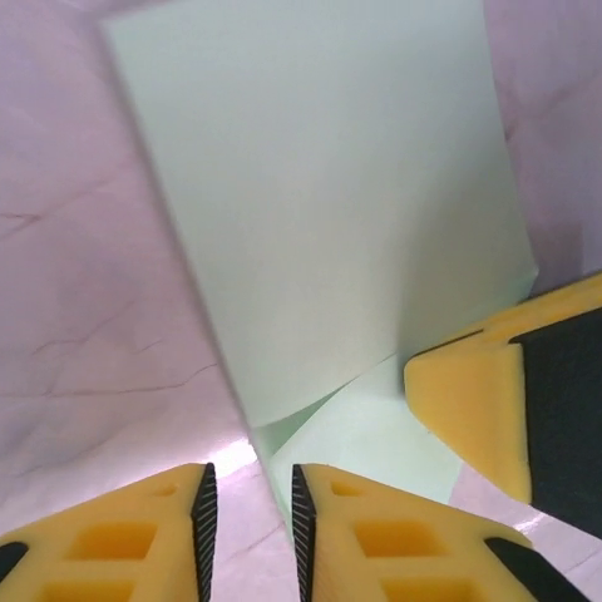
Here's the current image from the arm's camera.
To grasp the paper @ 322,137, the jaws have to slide right.
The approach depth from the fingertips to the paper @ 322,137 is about 61 mm.
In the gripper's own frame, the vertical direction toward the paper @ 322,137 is up.
